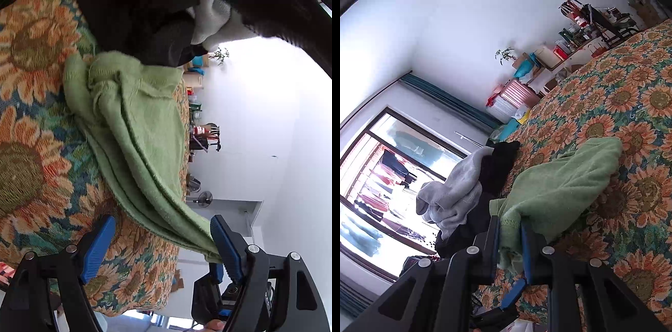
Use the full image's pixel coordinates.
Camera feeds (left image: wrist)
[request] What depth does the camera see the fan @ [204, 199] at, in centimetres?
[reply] 331.4 centimetres, roughly.
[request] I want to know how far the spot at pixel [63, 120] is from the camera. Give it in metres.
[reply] It's roughly 0.078 metres from the lens.
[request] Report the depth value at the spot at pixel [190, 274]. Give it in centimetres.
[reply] It's about 302.9 centimetres away.
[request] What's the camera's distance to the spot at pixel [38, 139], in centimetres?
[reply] Roughly 6.2 centimetres.
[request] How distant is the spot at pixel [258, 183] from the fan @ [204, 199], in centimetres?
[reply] Around 126.3 centimetres, point to point.
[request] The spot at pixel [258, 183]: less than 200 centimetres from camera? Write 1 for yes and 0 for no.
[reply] 0
